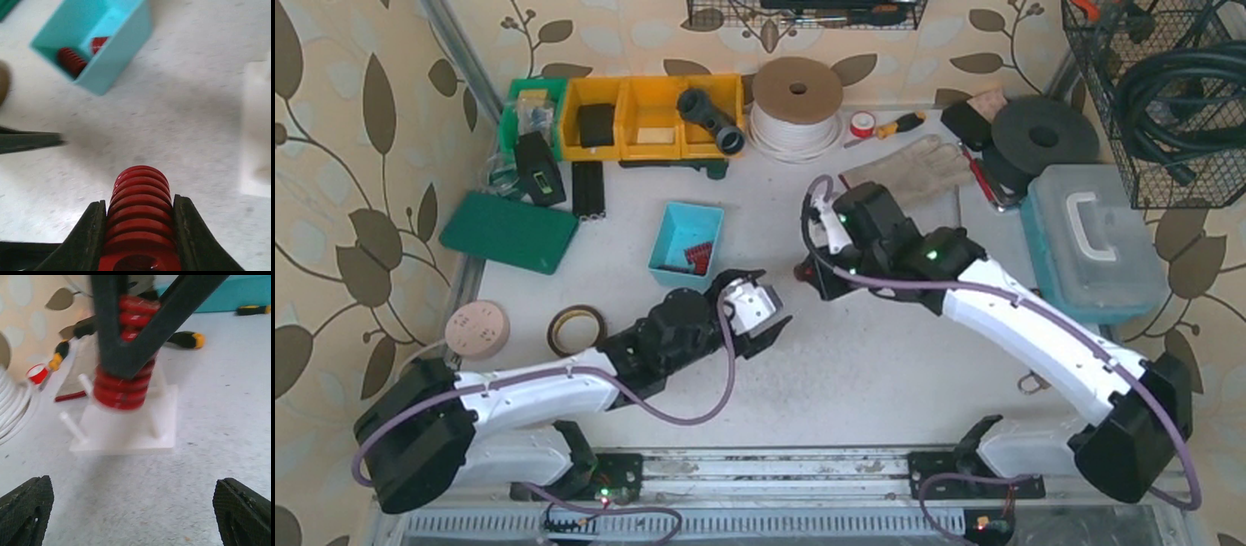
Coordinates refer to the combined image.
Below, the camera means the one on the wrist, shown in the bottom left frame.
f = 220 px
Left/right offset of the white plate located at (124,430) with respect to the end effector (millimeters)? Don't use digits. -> sixteen millimetres to the left
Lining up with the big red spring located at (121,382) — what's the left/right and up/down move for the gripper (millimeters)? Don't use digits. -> nine millimetres to the left, thirty millimetres up
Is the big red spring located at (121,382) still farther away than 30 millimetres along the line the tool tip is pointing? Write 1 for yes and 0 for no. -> 1
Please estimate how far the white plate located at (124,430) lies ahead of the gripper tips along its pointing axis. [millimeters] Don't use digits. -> two hundred six millimetres
